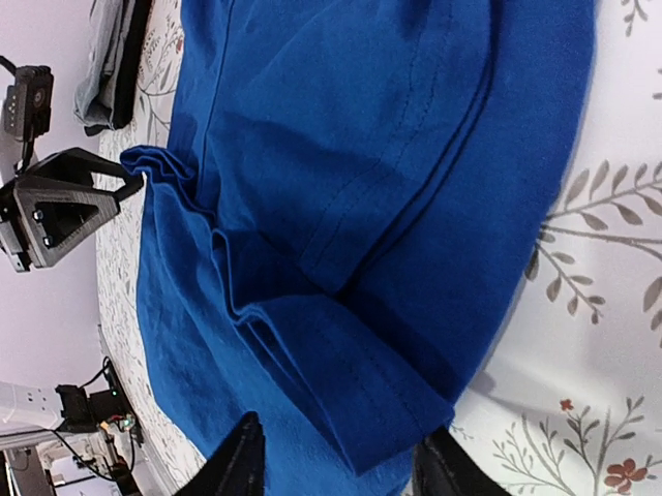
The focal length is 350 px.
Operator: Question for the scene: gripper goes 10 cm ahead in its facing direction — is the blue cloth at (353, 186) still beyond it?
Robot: No.
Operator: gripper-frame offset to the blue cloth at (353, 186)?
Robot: 0.5 cm right; 5.8 cm up; 4.3 cm forward.
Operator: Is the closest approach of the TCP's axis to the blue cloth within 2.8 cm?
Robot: No.
